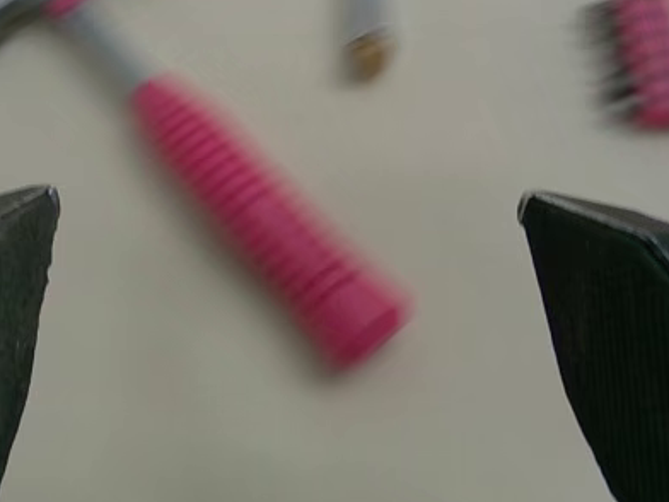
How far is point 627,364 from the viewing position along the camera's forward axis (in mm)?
77

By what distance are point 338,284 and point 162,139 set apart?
73mm

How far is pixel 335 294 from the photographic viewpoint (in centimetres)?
16.7

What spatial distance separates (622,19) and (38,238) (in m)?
0.21

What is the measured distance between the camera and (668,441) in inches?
2.79

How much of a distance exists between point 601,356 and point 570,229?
17mm

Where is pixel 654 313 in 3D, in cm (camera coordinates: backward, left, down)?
(-7.2, -3.3, 0.6)

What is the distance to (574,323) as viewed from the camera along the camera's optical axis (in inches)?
3.49

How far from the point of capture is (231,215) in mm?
181

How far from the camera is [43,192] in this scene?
0.09 metres

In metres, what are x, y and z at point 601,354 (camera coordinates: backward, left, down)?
(-0.082, -0.031, 0.012)

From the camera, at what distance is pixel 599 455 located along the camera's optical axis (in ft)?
0.27

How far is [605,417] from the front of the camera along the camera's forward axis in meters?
0.08

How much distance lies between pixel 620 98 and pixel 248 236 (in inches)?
4.89

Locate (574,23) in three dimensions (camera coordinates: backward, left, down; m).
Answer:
(-0.232, -0.080, -0.077)

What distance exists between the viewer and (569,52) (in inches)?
8.86
